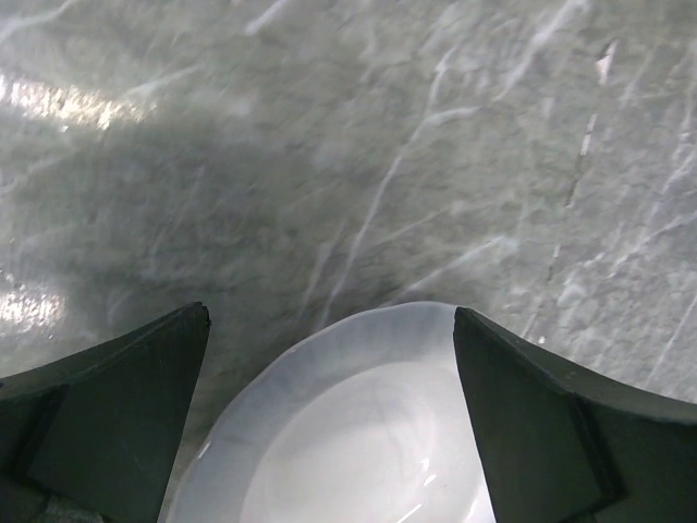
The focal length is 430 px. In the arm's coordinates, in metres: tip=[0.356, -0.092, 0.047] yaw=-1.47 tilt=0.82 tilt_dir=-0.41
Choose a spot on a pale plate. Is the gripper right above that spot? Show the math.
Pale plate: pixel (352, 430)
Where the gripper would land: (294, 290)
Error right in the image ≈ 0.025 m
Error up in the image ≈ -0.068 m
Image right, in the arm's axes = (cos(yaw), sin(yaw)) = (cos(-1.47), sin(-1.47)) = (0.101, -0.995)
Image up, in the arm's axes = (-sin(yaw), cos(yaw)) = (0.995, 0.101)
Move = error right * image right + error up * image up = 0.025 * (0.101, -0.995) + (-0.068) * (0.995, 0.101) = (-0.065, -0.032) m
New position = tip + move = (0.356, -0.092) + (-0.065, -0.032) = (0.291, -0.124) m
Distance to move = sqrt((-0.065)^2 + (-0.032)^2) = 0.072 m
Lined up (within 0.02 m)? 0.072 >= 0.02, so no
